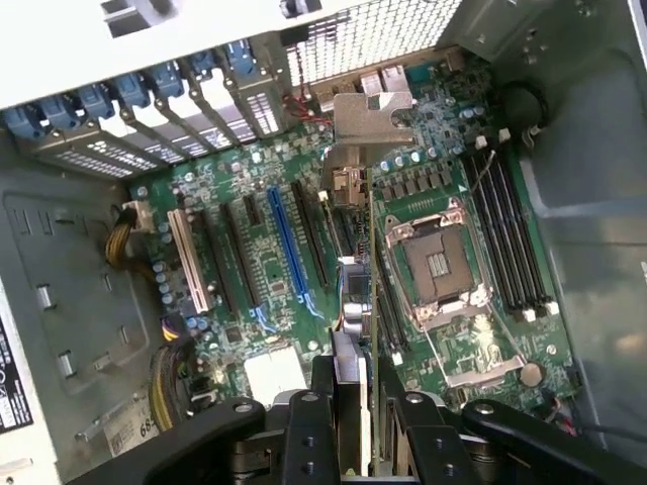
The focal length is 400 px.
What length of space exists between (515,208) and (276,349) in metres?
0.231

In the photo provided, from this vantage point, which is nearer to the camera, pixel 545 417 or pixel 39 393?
pixel 39 393

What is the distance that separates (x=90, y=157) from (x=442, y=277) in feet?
0.905

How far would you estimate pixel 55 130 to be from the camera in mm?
220

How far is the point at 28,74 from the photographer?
0.179 meters

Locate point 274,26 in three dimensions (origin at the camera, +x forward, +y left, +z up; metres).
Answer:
(0.182, 0.022, 0.102)

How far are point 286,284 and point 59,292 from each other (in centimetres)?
16.3

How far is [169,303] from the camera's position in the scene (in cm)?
33.1

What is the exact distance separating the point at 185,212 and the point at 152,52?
0.538 ft

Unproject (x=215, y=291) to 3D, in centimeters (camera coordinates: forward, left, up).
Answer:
(33.1, 8.9, -3.7)

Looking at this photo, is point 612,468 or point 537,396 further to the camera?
point 537,396

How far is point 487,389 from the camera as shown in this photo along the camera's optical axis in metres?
0.337

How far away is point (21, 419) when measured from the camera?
0.188 meters

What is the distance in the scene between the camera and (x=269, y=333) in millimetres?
335

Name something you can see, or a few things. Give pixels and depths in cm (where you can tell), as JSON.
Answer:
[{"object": "gpu", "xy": [353, 304]}, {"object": "empty CPU socket", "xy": [437, 265], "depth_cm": 33.4}]

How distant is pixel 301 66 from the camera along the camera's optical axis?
0.860 ft

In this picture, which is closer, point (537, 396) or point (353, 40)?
point (353, 40)

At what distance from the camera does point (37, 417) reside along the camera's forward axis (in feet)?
0.619
